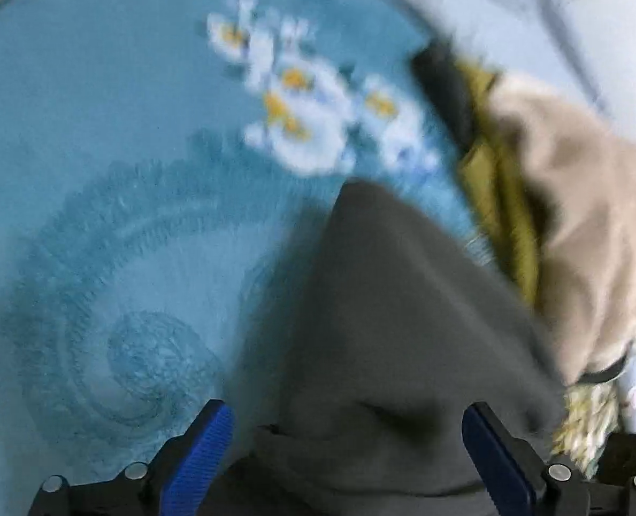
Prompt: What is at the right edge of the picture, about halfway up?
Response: It is a bunched-up piece of beige, soft-looking fabric.

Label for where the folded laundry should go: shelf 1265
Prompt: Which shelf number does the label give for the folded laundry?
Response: The label says the folded laundry goes on shelf 1265.

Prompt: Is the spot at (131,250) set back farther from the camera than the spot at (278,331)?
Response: No

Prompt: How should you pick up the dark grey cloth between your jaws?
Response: Pinch a fold gently, then lift slowly.

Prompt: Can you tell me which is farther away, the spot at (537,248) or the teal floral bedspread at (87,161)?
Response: The spot at (537,248)

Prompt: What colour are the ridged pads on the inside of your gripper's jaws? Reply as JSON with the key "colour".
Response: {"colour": "blue"}

